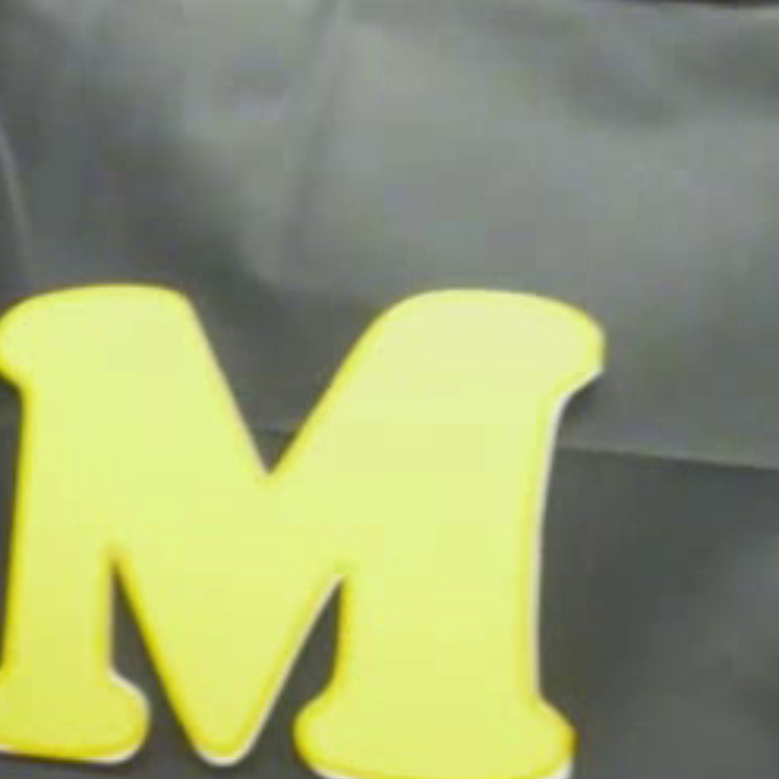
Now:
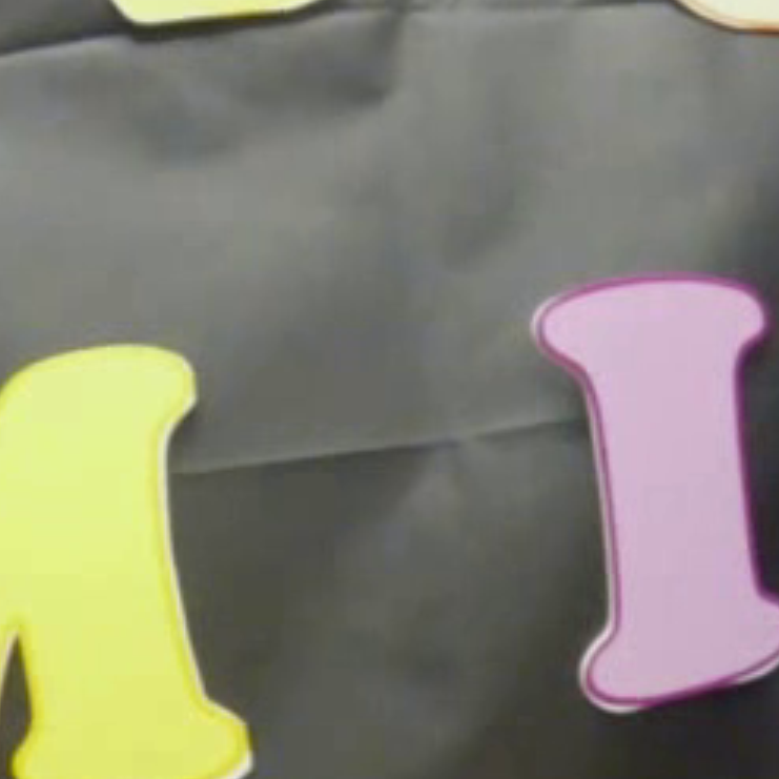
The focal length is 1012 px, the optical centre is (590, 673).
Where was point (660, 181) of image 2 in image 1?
out of view
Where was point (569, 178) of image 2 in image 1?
out of view
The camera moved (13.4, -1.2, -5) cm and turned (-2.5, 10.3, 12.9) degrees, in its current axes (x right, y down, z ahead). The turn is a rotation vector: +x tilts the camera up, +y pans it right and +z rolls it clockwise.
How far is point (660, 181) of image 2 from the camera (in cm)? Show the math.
In image 1: out of view, so can't triangulate
Depth ≈ 82.1 cm
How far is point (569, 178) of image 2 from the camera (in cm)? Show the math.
In image 1: out of view, so can't triangulate
Depth ≈ 79.5 cm
